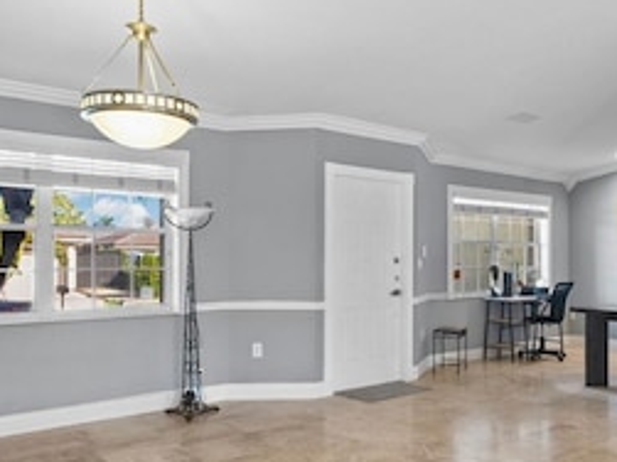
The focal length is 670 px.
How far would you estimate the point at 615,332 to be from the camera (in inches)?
340

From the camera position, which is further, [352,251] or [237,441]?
[352,251]

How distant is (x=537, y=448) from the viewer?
4.01 metres

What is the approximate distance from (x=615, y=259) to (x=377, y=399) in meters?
4.47

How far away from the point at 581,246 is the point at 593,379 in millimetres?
3445

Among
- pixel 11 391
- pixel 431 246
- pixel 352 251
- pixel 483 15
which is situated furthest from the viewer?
pixel 431 246

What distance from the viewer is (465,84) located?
17.5 feet

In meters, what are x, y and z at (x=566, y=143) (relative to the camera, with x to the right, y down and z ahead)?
(2.96, -0.99, 7.31)

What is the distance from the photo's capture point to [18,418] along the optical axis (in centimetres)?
503

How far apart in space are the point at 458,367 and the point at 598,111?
10.0 feet

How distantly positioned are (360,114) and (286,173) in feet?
2.68

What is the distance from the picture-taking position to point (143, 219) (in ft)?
18.6

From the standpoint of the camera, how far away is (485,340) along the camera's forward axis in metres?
7.91

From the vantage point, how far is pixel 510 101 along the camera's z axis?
5.80 metres

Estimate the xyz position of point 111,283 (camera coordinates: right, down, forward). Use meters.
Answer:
(-1.45, 0.42, 5.52)

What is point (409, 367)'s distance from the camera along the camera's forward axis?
252 inches

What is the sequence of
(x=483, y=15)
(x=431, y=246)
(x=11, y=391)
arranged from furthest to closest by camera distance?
(x=431, y=246), (x=11, y=391), (x=483, y=15)

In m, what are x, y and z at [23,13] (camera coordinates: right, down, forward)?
(-1.50, -1.18, 4.07)

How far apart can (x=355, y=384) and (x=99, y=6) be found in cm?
370

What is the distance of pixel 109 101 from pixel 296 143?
2725 millimetres

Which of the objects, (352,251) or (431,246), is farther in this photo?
(431,246)

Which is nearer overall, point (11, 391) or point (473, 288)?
point (11, 391)

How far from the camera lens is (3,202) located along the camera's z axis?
5.14 m
